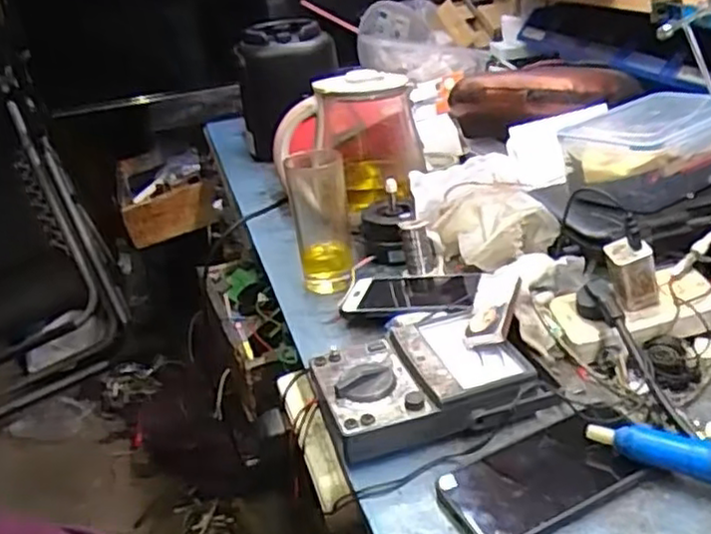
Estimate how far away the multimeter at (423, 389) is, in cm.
58.7
